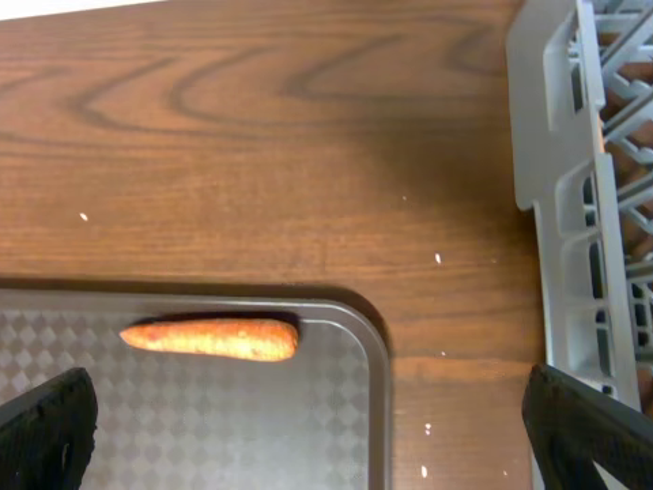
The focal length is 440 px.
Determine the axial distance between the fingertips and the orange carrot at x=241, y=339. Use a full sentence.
Depth-wise, along the approach, the orange carrot at x=241, y=339 lies in front of the fingers by 7.0 in.
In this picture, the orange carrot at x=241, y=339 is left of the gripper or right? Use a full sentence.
Relative to the gripper, the orange carrot at x=241, y=339 is on the left.
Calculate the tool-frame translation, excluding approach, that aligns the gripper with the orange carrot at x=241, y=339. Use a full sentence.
The sideways and vertical offset from the gripper's axis to the orange carrot at x=241, y=339 is 1.6 in left and 4.6 in down.
